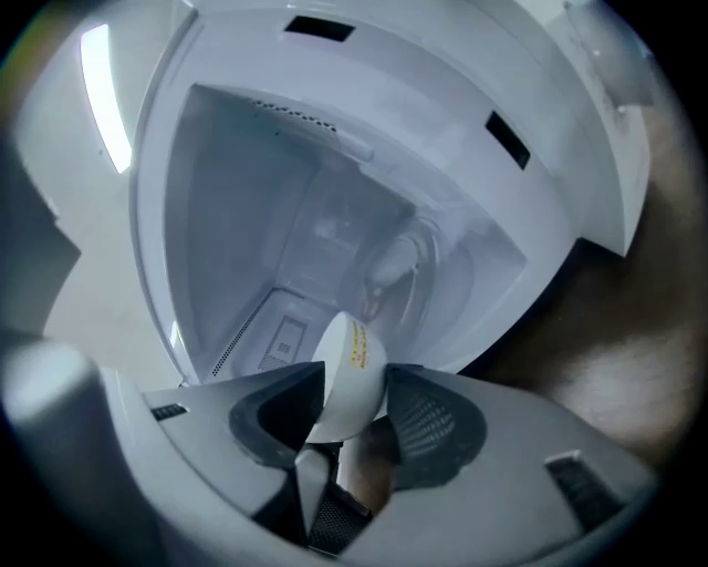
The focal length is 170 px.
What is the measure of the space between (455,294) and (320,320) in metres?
0.314

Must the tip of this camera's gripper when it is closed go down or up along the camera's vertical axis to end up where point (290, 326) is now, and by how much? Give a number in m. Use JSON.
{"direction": "down", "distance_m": 0.042}

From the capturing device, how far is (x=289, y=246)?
0.328m

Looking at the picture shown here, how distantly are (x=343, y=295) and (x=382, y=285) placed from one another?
0.175 m

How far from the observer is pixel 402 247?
0.211 meters

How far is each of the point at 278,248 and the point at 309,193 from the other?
0.392ft

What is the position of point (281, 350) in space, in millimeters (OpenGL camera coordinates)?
(-135, -127, -274)

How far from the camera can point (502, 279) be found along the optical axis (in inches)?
2.82

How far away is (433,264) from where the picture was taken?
0.449 feet

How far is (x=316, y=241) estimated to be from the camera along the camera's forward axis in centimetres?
33.1

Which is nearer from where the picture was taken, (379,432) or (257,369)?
(379,432)

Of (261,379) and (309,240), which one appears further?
(309,240)

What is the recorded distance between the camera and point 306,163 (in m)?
0.197

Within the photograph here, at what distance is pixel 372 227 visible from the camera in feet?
1.029

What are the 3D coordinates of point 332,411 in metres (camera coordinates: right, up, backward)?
(-0.013, -0.071, -0.077)

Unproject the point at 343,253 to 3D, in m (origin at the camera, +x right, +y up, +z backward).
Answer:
(-0.026, 0.058, -0.346)

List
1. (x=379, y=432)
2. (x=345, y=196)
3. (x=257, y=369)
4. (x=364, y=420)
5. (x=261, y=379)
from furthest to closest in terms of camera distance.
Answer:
(x=345, y=196) > (x=257, y=369) > (x=379, y=432) > (x=364, y=420) > (x=261, y=379)

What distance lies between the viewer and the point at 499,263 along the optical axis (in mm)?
72

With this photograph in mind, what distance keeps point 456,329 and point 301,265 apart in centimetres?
32.6

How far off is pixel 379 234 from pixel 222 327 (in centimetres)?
29.9

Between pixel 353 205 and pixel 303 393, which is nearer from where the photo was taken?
pixel 303 393

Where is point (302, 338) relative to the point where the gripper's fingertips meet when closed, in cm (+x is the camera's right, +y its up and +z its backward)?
(-10.2, -6.5, -21.4)

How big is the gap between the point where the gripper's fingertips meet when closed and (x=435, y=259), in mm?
108

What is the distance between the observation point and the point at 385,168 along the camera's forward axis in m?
0.083

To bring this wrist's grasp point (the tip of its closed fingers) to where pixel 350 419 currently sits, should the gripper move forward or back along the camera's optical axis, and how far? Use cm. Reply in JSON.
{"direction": "back", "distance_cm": 2.8}

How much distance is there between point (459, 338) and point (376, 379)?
58 millimetres

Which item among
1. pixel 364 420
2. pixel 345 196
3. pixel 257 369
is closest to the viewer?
pixel 364 420
